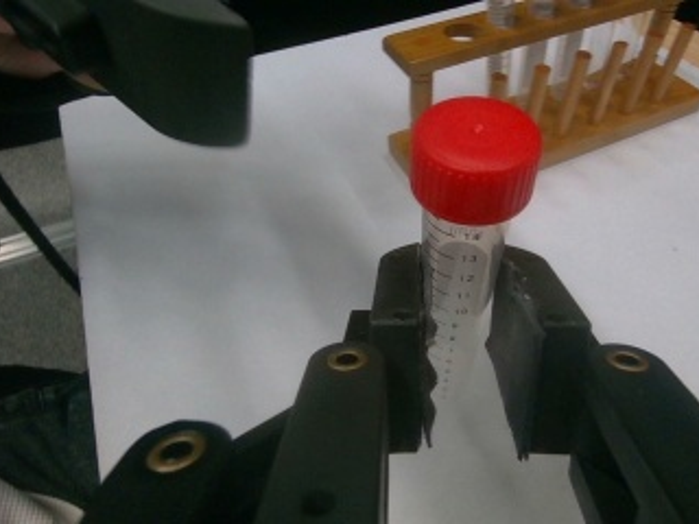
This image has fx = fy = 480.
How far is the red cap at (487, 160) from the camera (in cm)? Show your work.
Real size ≈ 1.6 cm
Endpoints: (411, 160), (538, 160)
Apparent size = 538 - 411 = 127 px
Distance from the camera = focal length · real size / apparent size = 480 · 1.6 / 127 = 6.0 cm
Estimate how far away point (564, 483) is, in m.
0.200
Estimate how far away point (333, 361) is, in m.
0.070
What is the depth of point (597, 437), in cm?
7.2
